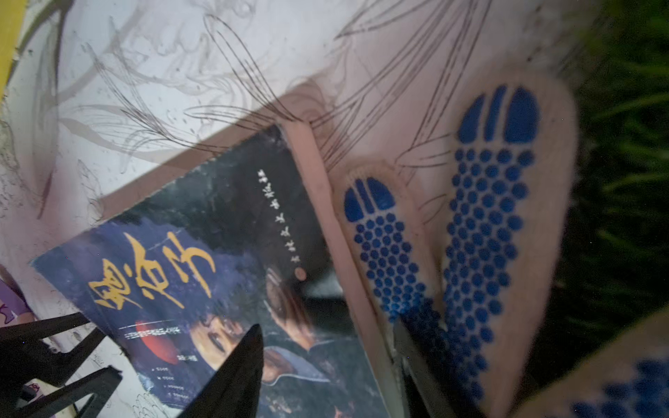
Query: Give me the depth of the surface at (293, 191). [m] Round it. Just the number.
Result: 0.08
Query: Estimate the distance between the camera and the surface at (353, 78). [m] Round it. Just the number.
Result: 0.08
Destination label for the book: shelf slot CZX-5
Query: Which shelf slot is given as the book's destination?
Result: The book should go to shelf slot CZX-5.
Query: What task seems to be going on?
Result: Probably picking up or handling a book
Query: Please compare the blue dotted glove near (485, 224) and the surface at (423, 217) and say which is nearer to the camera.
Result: blue dotted glove near (485, 224)
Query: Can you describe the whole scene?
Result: A book with a dark cover and large yellow Chinese characters rests on a whitish surface printed with leafy plant designs. Beside it are the fingers of a pale glove covered in blue grip dots, with something green and grassy-looking at the right edge. Black gripper fingers reach in from the bottom, and the lighting is dim.
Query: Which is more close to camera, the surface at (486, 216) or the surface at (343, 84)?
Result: surface at (486, 216)
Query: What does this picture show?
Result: A dark-covered book with yellow Chinese characters lies on a pale plant-patterned surface, next to a beige glove with blue dots and in front of black gripper fingers.
